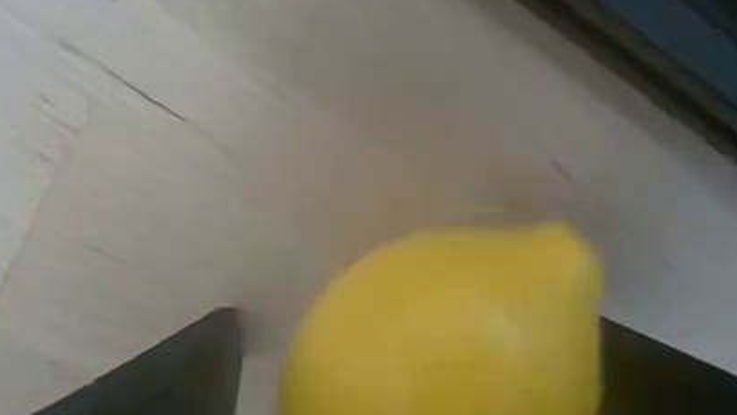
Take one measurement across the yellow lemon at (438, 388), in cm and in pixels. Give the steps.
Physical size ≈ 5.3 cm
Endpoints: (279, 388), (603, 388)
Size in pixels = 603 − 279 = 324 px
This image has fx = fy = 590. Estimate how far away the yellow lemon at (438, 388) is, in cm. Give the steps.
Depth = focal length × physical size ÷ size in pixels = 590 × 5.3 ÷ 324 = 9.7 cm
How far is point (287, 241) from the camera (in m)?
0.110
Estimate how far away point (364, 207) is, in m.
0.109
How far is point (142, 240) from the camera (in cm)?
11.0
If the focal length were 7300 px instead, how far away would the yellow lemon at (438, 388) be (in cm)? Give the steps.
Depth = focal length × physical size ÷ size in pixels = 7300 × 5.3 ÷ 324 = 119.4 cm
